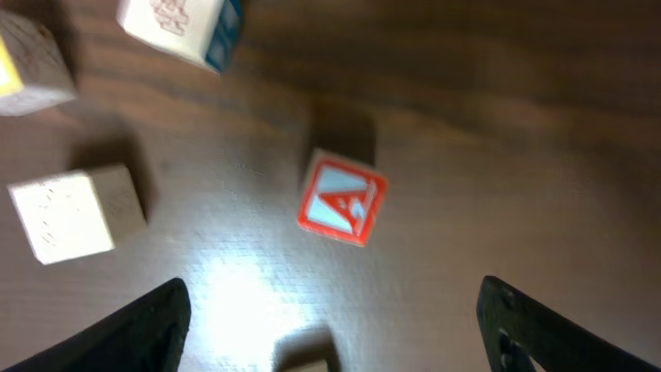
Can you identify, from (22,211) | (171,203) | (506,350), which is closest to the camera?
(506,350)

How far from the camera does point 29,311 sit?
163 millimetres

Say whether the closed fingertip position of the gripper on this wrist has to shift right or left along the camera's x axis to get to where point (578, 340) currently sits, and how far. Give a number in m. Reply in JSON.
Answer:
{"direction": "right", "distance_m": 0.048}

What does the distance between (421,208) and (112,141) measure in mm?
150

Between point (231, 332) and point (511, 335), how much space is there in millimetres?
137

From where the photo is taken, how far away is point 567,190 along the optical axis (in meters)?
0.17

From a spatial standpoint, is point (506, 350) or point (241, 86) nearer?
point (506, 350)

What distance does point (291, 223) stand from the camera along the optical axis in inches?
6.47

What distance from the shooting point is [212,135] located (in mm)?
155

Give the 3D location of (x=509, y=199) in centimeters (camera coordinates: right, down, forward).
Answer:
(9.3, 0.8, 17.0)

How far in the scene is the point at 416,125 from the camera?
6.35 inches

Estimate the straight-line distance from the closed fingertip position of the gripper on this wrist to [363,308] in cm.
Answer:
8.6

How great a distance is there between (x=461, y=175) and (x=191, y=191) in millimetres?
131

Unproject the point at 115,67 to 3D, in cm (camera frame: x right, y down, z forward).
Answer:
(-9.4, -5.2, 14.8)

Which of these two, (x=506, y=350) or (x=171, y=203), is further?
(x=171, y=203)

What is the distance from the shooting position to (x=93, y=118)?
15.0 centimetres

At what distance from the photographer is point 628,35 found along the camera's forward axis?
16.1cm

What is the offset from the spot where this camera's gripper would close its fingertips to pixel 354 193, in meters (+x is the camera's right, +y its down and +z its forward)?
(0.011, -0.031, 0.040)

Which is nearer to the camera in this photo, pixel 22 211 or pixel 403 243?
pixel 22 211

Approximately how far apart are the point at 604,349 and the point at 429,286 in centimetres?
11.5

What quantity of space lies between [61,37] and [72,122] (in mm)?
36

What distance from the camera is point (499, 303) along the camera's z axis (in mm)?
85

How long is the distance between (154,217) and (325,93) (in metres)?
0.10

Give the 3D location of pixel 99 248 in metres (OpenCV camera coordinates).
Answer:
(-0.090, 0.025, 0.131)

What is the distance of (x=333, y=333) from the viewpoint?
6.89 inches

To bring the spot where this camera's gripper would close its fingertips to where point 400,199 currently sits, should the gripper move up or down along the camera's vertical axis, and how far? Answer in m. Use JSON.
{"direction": "up", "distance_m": 0.027}

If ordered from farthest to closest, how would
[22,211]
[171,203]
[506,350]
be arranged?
[171,203] → [22,211] → [506,350]
